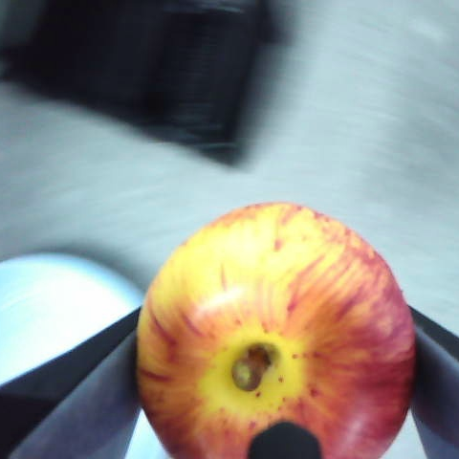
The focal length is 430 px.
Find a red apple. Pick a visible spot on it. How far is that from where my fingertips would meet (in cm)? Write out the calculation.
Where the fingertips would meet: at (277, 311), depth ≈ 13.4 cm
Red apple: at (275, 319), depth ≈ 8.8 cm
Forward = object depth - fingertip depth = 8.8 - 13.4 = -4.6 cm
Right of the fingertips ≈ 0.0 cm
Down from the fingertips ≈ -0.7 cm
Straight-line distance = √(forward² + right² + down²) = √((-4.6)² + 0.0² + (-0.7)²) = 4.7 cm
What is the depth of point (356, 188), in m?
0.323
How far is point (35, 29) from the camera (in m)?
0.321
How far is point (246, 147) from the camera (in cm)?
32.9
